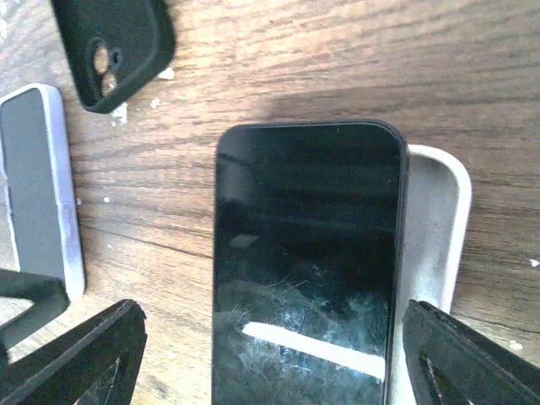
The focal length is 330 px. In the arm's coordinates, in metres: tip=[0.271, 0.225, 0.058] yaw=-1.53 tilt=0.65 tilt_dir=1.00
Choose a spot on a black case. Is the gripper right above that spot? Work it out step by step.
Black case: pixel (133, 29)
Going straight down, the gripper lands at: (308, 297)
Offset right in the image ~ -0.109 m
Offset up in the image ~ 0.120 m
Image right, in the arm's axes = (cos(yaw), sin(yaw)) = (cos(-1.53), sin(-1.53)) = (0.041, -0.999)
Image up, in the arm's axes = (-sin(yaw), cos(yaw)) = (0.999, 0.041)
Move = offset right * image right + offset up * image up = -0.109 * (0.041, -0.999) + 0.120 * (0.999, 0.041) = (0.115, 0.114) m
New position = tip + move = (0.271, 0.225) + (0.115, 0.114) = (0.386, 0.339) m
Length of the move = sqrt(0.115**2 + 0.114**2) = 0.162 m
Lined up (within 0.02 m)? 0.162 >= 0.02, so no
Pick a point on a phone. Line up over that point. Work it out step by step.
Phone: pixel (310, 194)
Going straight down, the gripper lands at: (308, 297)
Offset right in the image ~ 0.000 m
Offset up in the image ~ 0.036 m
Image right, in the arm's axes = (cos(yaw), sin(yaw)) = (cos(-1.53), sin(-1.53)) = (0.041, -0.999)
Image up, in the arm's axes = (-sin(yaw), cos(yaw)) = (0.999, 0.041)
Move = offset right * image right + offset up * image up = 0.000 * (0.041, -0.999) + 0.036 * (0.999, 0.041) = (0.036, 0.001) m
New position = tip + move = (0.271, 0.225) + (0.036, 0.001) = (0.307, 0.226) m
Length of the move = sqrt(0.036**2 + 0.001**2) = 0.036 m
Lined up before moving (within 0.02 m)? 0.036 >= 0.02, so no
